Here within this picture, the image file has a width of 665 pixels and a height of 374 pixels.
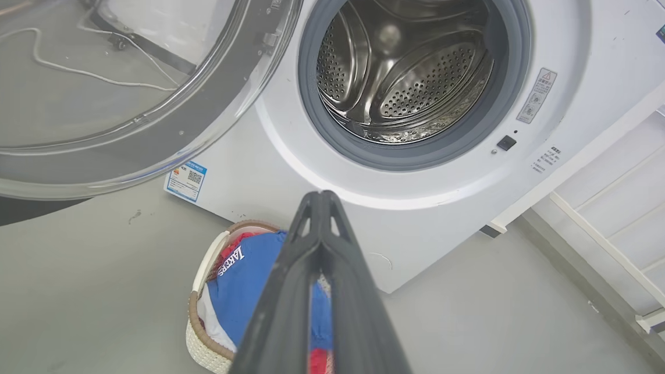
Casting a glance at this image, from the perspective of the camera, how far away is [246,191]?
58.8 cm

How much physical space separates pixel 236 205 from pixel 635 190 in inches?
77.85

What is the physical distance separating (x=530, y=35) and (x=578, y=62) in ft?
0.26

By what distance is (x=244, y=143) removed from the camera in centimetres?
51.9

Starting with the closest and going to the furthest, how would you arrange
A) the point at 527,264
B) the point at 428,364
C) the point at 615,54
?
1. the point at 615,54
2. the point at 428,364
3. the point at 527,264

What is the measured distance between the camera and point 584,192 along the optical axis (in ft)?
5.28

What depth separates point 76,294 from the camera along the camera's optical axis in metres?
0.44

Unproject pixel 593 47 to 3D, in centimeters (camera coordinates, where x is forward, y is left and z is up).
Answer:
(37.0, -35.2, 18.8)

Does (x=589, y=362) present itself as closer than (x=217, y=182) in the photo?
No

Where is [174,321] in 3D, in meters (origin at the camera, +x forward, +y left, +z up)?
(0.486, 0.275, -0.235)

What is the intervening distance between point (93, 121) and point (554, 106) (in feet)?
1.96

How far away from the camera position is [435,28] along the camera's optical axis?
729 mm

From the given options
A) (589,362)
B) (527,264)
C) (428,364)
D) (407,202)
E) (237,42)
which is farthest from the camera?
(527,264)

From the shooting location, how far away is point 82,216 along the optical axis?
0.53 meters

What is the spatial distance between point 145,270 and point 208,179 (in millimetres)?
205

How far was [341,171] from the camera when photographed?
553 mm

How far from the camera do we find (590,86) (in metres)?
0.40

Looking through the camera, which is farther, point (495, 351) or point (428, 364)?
point (495, 351)

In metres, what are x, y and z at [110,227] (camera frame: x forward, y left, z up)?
(0.539, 0.437, -0.079)

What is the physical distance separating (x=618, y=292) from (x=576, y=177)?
0.66m

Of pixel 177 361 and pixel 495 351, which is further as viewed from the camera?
pixel 495 351

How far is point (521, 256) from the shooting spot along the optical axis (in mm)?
1392

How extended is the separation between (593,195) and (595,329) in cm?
74.0
